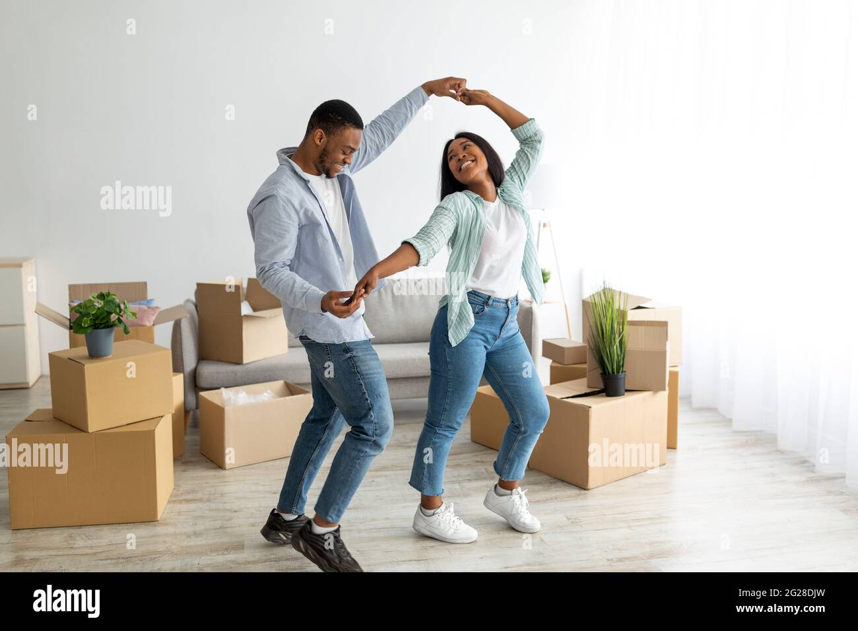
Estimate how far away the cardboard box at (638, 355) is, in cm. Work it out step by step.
Opposite edges: (587, 355), (669, 355)
Physical size ≈ 33.9 cm
Apparent size = 669 − 587 = 82 px
Focal length ≈ 770 px
Depth = focal length × physical size / apparent size = 770 × 33.9 / 82 = 318.3 cm
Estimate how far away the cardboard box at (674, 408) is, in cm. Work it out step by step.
Opposite edges: (674, 367), (671, 449)
Physical size ≈ 37.4 cm
Apparent size = √((674 − 671)² + (449 − 367)²) = 82 px
Depth = focal length × physical size / apparent size = 770 × 37.4 / 82 = 351.2 cm
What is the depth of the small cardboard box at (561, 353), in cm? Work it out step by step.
Opposite edges: (541, 352), (587, 352)
Physical size ≈ 21.1 cm
Apparent size = 587 − 541 = 46 px
Depth = focal length × physical size / apparent size = 770 × 21.1 / 46 = 353.2 cm
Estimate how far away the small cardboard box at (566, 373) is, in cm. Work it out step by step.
Opposite edges: (549, 373), (586, 374)
Physical size ≈ 16.9 cm
Apparent size = √((586 − 549)² + (374 − 373)²) = 37 px
Depth = focal length × physical size / apparent size = 770 × 16.9 / 37 = 351.7 cm
